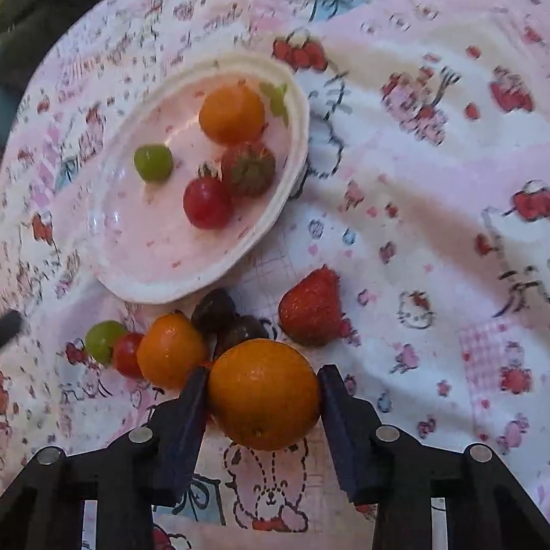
**For moving the strawberry seen at 310,307 to the orange fruit seen at 264,398, state the direction in the image: up or down.
A. up B. down**
B

**Looking at the gripper camera image, is the strawberry seen at 310,307 narrower than 12 millimetres?
A. Yes B. No**
B

